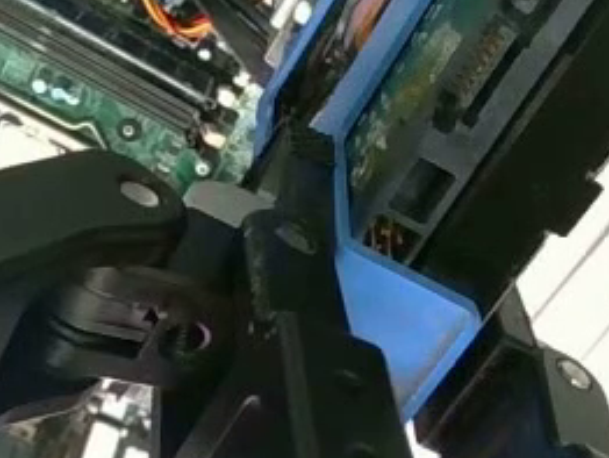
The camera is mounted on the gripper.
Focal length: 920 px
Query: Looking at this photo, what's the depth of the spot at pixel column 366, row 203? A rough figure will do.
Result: 5 inches.
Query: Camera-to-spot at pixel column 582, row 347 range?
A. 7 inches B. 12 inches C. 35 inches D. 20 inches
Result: D
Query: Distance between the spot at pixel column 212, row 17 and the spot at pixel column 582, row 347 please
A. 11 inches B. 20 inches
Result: A
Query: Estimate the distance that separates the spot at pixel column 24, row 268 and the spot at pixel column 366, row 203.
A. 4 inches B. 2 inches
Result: B
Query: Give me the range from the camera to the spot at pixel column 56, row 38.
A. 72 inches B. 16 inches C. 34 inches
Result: B
